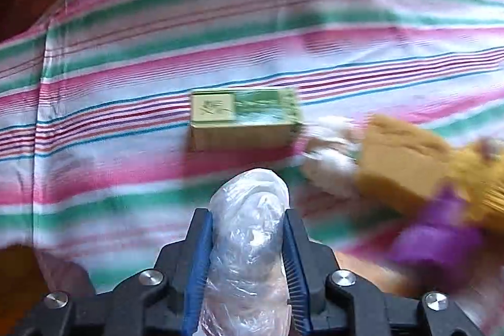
- Which way must the camera pan, right or left, for the striped cloth at pixel 130,94 to leave the frame without ever passing the middle?
- Right
- To crop away whatever lies beyond the purple packet at pixel 438,240, on the side opposite the white wad, which edge of the image would you trim, right or left?
- Right
- To slide the purple packet at pixel 438,240 horizontally in the image until it touches the white wad, which way does the purple packet at pixel 438,240 move, left or right?
- Left
